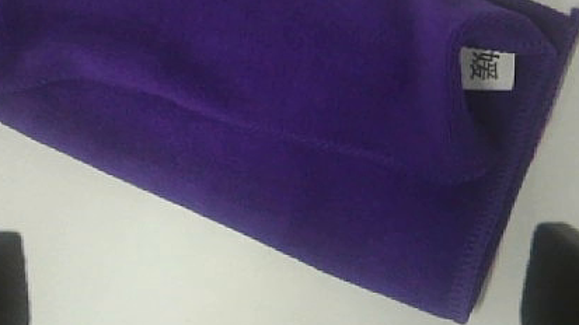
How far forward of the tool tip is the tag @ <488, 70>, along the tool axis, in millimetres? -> 139 millimetres.
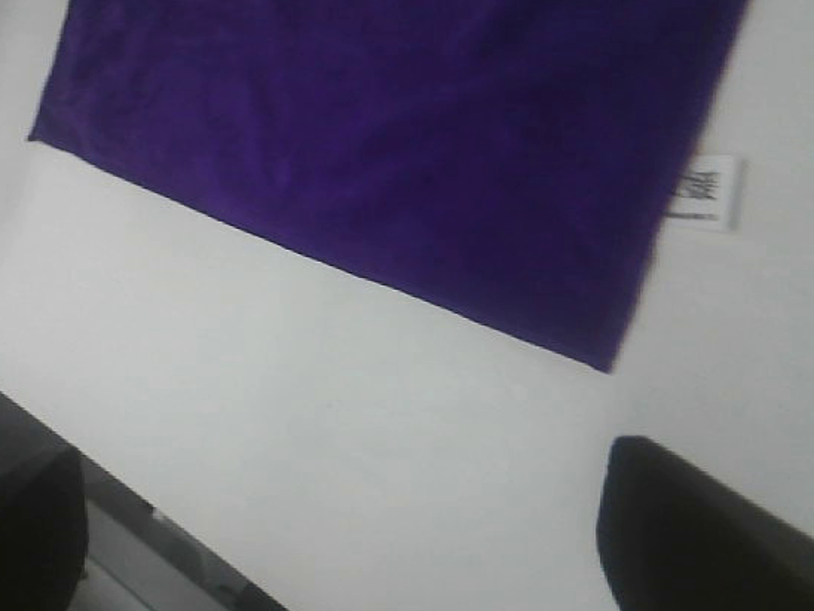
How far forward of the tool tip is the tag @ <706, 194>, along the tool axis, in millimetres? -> 134 millimetres.
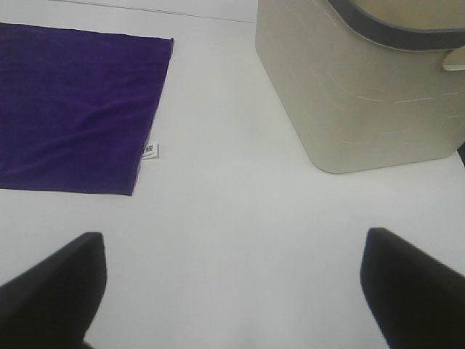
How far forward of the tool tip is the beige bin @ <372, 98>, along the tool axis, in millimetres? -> 247 millimetres.
